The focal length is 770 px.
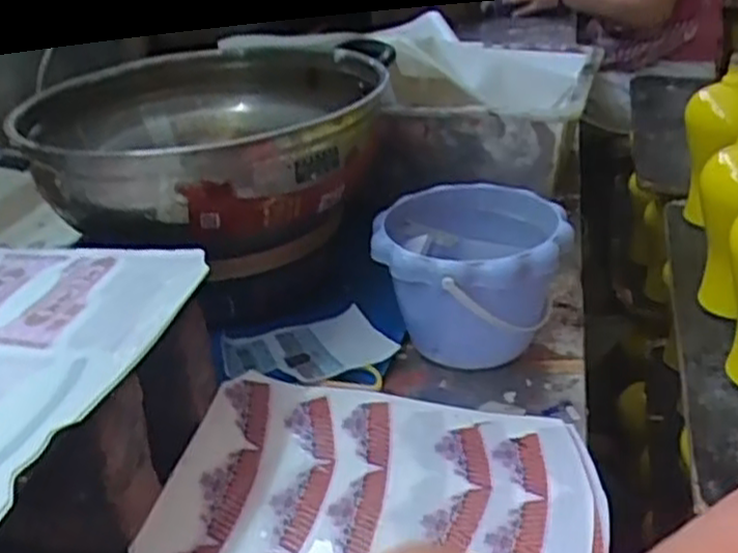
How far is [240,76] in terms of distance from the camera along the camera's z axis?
82.5 centimetres

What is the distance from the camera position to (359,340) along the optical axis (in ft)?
2.178

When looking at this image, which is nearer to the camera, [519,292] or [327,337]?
[519,292]

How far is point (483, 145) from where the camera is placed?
840 mm

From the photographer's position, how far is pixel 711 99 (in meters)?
0.958

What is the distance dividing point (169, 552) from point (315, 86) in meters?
0.493

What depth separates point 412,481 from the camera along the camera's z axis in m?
0.533

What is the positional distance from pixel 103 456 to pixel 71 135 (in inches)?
21.07

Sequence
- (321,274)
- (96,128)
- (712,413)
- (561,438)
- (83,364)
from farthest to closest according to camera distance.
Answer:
(96,128), (321,274), (712,413), (561,438), (83,364)

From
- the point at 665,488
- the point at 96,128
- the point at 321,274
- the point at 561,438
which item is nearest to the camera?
the point at 561,438

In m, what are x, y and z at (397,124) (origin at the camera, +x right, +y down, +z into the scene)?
(0.030, -0.162, 0.824)

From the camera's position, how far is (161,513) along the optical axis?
0.493 m

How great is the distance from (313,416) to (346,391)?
3.2 centimetres

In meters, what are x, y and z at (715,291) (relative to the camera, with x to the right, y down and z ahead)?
(0.371, 0.016, 0.823)

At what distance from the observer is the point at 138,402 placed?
1.543 ft

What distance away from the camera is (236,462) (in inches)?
21.43

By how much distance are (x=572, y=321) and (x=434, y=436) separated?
208 mm

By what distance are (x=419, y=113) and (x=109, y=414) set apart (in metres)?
0.508

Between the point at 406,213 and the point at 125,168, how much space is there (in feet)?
0.787

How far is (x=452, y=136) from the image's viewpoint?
33.21 inches

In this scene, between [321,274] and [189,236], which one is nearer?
[189,236]

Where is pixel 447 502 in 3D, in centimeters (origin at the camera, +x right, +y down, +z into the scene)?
(5.2, 14.9, 50.9)
